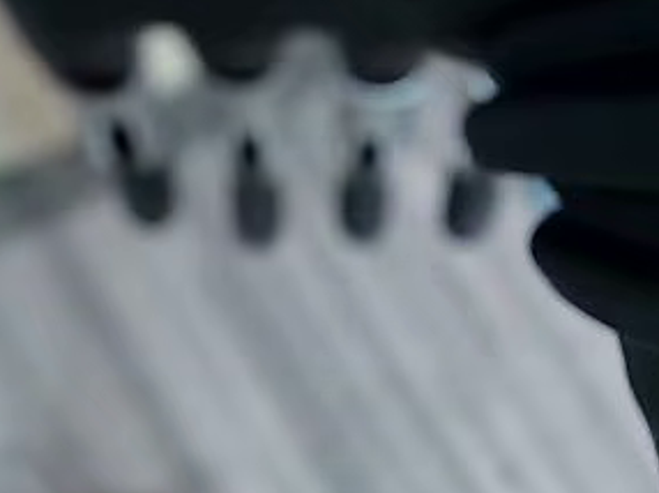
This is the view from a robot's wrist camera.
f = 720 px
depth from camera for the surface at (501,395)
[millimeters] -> 615 millimeters.
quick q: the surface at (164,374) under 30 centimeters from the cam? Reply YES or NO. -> NO.
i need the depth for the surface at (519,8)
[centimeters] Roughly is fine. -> 8 centimeters.
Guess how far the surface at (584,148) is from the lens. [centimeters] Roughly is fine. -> 8 centimeters.
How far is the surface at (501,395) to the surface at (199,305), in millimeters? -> 271 millimeters.
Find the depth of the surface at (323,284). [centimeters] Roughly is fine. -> 62 centimeters.
